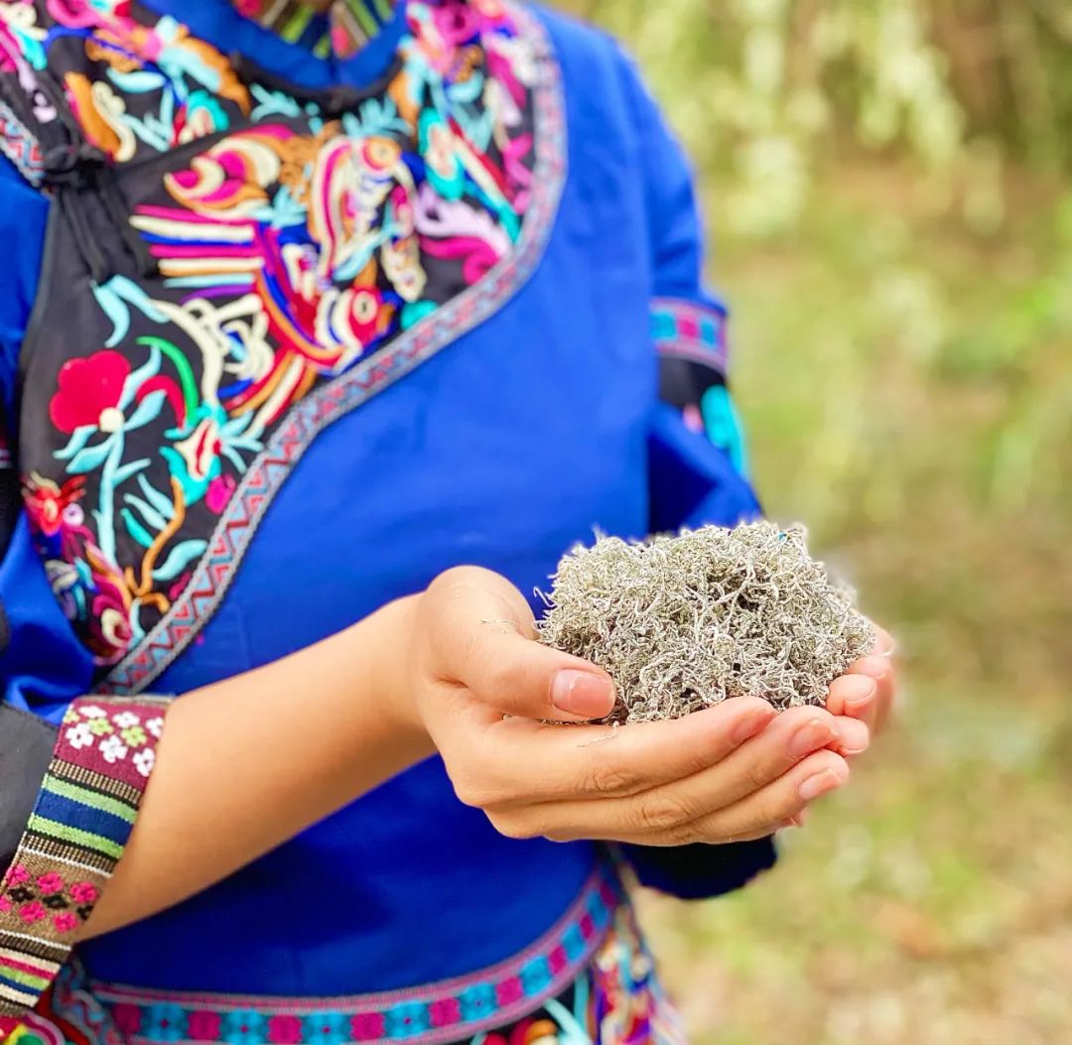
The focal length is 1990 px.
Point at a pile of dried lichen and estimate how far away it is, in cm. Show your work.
Pixel: (707, 618)
Edge pixels: (549, 612), (871, 628)
Size in the image = sqrt((871 - 549)^2 + (628 - 612)^2) = 322 px
True size ≈ 13.5 cm
Depth = focal length * true size / size in the image = 1990 * 13.5 / 322 = 83.4 cm
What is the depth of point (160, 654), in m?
0.91
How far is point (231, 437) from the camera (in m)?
0.92
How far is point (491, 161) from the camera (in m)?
1.03
